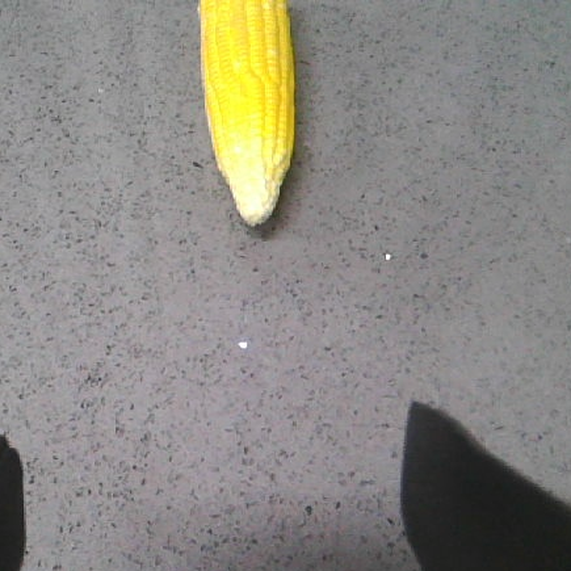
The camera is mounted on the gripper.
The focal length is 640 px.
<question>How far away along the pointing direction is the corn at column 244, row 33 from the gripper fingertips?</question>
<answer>26.7 cm</answer>
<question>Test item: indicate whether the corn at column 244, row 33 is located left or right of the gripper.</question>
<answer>right</answer>
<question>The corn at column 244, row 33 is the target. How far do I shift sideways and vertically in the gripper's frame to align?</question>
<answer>right by 1.6 cm / up by 8.2 cm</answer>
